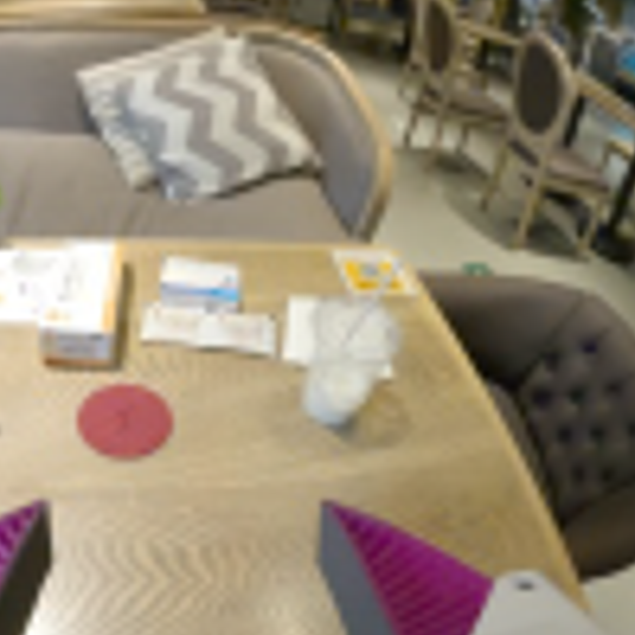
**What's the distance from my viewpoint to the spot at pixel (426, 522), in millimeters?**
490 mm.

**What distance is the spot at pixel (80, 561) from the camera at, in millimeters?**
380 mm.

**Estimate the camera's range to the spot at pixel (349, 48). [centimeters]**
550.3 cm.

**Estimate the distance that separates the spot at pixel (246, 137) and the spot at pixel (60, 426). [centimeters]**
99.3 cm.

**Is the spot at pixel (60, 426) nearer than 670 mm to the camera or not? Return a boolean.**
True

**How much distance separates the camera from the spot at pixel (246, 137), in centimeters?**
130.3 cm.

